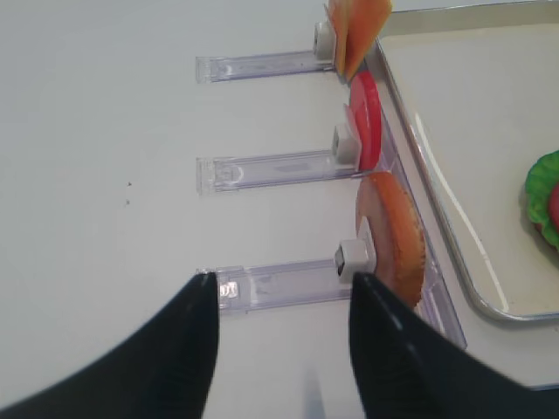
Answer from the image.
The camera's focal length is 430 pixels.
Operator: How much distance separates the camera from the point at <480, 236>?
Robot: 35.2cm.
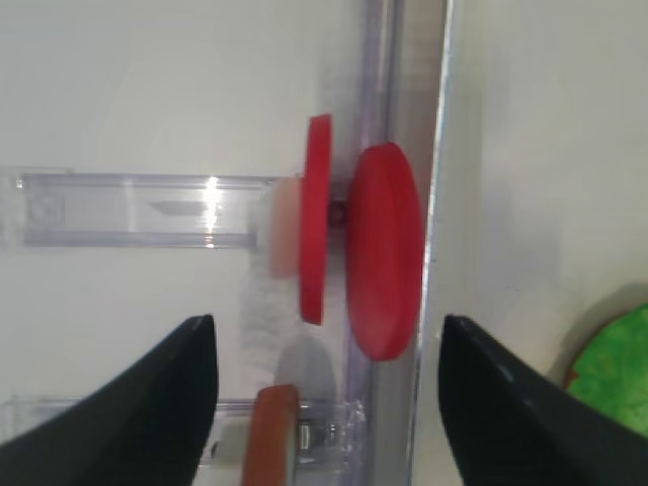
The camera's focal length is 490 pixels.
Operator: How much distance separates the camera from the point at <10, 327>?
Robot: 24.5cm.
